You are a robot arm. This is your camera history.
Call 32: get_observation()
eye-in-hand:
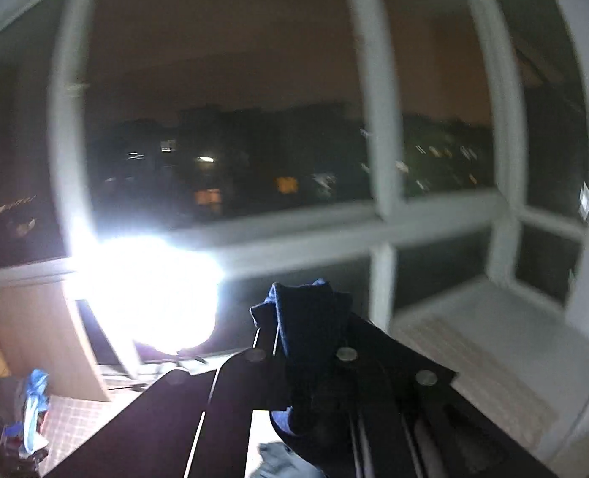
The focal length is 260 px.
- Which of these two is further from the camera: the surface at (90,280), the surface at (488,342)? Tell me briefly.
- The surface at (488,342), I'd say.
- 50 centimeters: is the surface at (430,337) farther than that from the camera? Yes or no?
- yes
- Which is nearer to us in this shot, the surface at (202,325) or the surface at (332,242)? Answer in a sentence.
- Pretty sure it's the surface at (202,325).
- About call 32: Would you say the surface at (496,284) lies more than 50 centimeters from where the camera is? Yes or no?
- yes
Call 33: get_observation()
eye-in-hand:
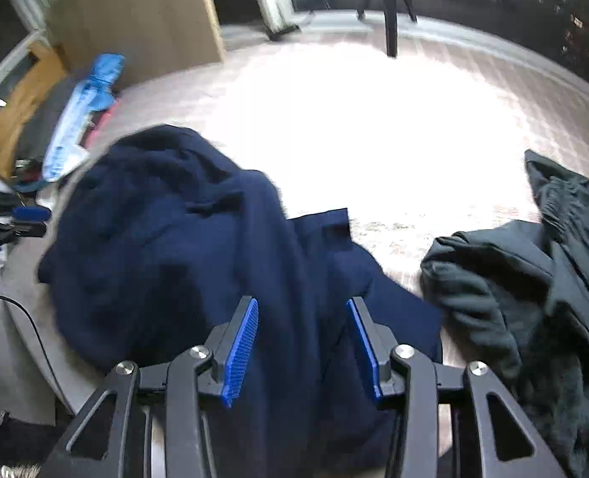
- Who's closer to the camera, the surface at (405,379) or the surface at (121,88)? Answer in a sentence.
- The surface at (405,379) is nearer the lens.
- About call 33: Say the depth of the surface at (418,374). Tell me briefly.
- Roughly 6.2 centimeters from the viewpoint.
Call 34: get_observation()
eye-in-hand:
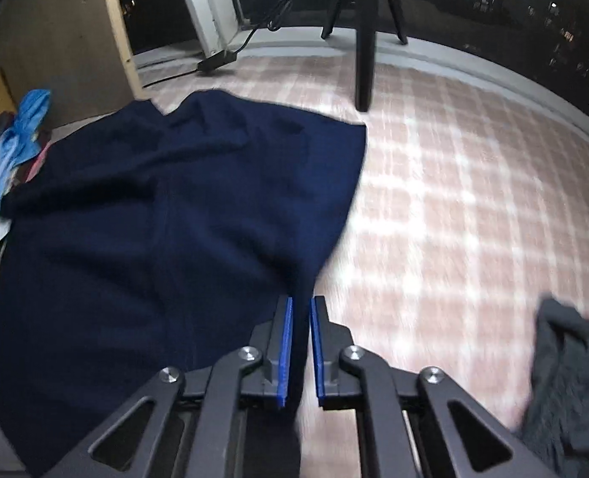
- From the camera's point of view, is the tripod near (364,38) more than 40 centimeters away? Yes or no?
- no
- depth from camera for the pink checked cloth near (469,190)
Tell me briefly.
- Approximately 16.8 centimeters.
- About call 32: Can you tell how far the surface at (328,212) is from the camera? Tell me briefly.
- About 72.8 centimeters.
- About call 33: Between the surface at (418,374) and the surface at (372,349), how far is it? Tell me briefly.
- Around 1.8 centimeters.
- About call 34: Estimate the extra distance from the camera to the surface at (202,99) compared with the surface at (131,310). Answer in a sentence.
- The gap is 6.9 centimeters.
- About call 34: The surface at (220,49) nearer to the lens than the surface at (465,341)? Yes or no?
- no
